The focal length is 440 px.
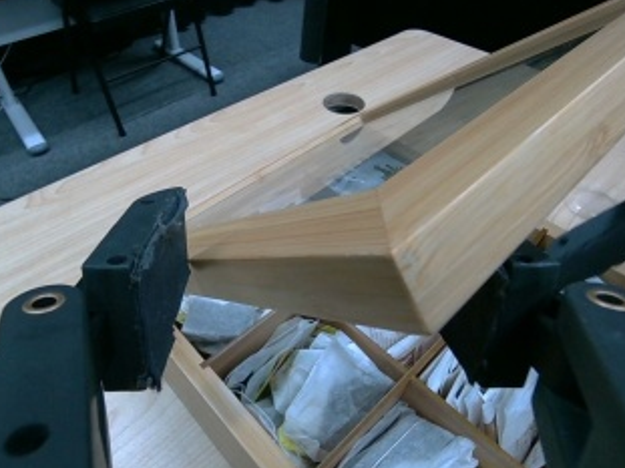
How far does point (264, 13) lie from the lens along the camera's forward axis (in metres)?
2.542

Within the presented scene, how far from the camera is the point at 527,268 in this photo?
0.081 metres

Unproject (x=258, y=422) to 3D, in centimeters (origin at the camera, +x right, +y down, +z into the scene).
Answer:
(-2.5, 8.5, 19.5)

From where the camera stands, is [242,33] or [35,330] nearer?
[35,330]

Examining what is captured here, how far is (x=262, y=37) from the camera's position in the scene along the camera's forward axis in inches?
90.64

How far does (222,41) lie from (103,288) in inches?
96.11

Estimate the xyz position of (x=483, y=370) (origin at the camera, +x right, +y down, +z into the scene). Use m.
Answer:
(0.033, 0.027, 0.089)

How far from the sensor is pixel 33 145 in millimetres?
1489

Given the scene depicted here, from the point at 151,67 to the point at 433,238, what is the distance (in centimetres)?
225.1

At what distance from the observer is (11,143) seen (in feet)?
5.070

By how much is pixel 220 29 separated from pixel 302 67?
2.107 ft

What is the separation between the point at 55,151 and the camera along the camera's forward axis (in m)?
1.525

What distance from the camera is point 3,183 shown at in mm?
1389

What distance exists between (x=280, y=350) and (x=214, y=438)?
7.0 cm

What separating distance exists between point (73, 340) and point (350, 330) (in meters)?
0.174

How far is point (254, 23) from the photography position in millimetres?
2428

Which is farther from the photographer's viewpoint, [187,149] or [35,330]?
[187,149]

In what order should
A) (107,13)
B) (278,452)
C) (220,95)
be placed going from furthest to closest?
(220,95) > (107,13) > (278,452)

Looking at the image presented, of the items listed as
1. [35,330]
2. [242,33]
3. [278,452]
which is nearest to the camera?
[35,330]

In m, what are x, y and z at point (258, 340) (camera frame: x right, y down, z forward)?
(-0.028, 0.055, 0.224)

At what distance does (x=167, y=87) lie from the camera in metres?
1.894

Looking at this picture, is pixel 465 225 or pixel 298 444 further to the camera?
pixel 298 444

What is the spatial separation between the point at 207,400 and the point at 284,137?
0.331 m
